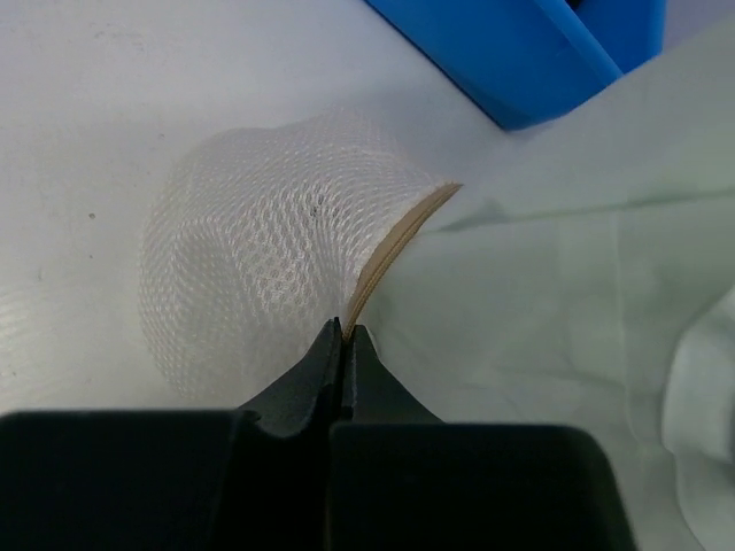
Operator: Now determine: the spot at column 252, row 133 or the spot at column 362, row 24, which is farther from the camera?
Robot: spot at column 362, row 24
Operator: Now determine: the spot at column 199, row 105 or the spot at column 25, row 424, which is farther from the camera?
Robot: spot at column 199, row 105
Operator: Now determine: the spot at column 461, row 72 or the spot at column 160, row 350, which is farther from the camera?
Robot: spot at column 461, row 72
Operator: What distance separates the spot at column 160, row 350 from the spot at column 108, row 95 in m? Leave out the unit.
Robot: 0.150
Operator: Can you measure the spot at column 25, row 424 to the spot at column 362, row 24 in m? Leave out the unit.
Robot: 0.409
